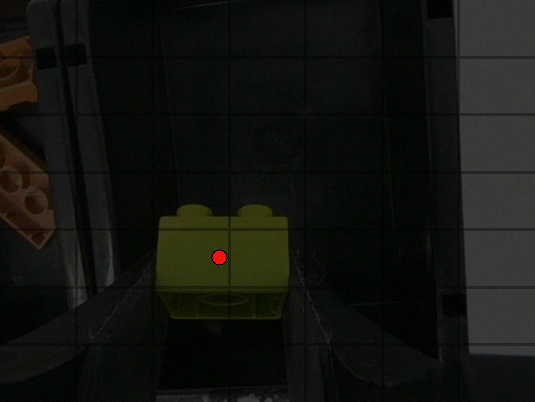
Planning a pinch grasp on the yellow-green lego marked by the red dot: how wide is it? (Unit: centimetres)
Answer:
It's about 3.4 centimeters across.
